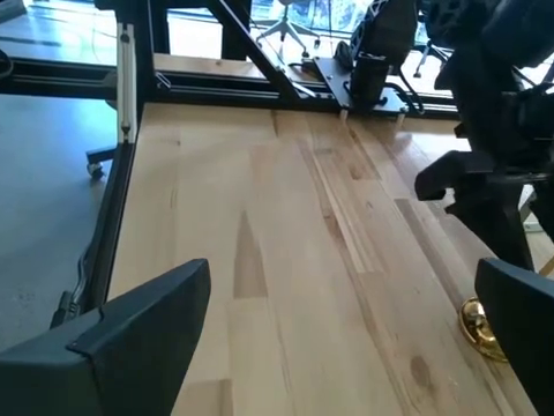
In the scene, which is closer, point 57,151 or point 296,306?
point 296,306

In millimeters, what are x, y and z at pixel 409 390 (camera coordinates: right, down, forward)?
(106, 146, 288)

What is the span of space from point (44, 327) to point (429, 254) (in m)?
1.19

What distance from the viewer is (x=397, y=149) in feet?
1.86

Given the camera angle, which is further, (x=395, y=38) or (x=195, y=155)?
(x=395, y=38)

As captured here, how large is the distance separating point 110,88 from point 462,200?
49.2 cm

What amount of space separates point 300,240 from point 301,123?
255 millimetres

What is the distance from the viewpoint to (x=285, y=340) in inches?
12.21

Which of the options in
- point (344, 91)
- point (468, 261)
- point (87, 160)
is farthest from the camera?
point (87, 160)

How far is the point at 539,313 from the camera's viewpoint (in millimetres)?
75

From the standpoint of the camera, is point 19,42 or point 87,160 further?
point 19,42

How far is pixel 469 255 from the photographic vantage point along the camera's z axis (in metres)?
0.41

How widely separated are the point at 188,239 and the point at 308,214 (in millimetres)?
135

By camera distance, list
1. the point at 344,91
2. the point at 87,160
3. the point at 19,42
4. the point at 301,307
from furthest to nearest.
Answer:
the point at 19,42 > the point at 87,160 > the point at 344,91 > the point at 301,307

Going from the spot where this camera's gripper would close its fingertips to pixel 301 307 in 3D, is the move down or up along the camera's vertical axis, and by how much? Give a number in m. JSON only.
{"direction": "down", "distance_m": 0.071}

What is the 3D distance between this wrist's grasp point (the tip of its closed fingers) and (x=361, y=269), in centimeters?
28.1

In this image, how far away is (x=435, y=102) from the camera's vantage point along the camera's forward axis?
68.6cm

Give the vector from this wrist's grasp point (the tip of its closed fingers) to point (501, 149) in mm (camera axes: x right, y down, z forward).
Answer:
(154, -65, 168)

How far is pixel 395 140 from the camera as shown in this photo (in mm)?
588

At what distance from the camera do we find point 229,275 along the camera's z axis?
353 mm

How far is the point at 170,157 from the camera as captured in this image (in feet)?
1.57

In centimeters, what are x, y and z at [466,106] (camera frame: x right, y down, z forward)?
(16.2, -8.7, 30.3)

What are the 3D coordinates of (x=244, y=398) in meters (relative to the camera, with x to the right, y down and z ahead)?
(-0.023, 0.138, 0.273)

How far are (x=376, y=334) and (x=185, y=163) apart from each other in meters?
0.30

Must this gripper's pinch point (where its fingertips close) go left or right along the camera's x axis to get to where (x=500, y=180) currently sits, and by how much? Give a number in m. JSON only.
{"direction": "right", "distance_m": 0.137}

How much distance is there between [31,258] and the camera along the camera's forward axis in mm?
1349

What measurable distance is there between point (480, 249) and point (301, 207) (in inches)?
8.61
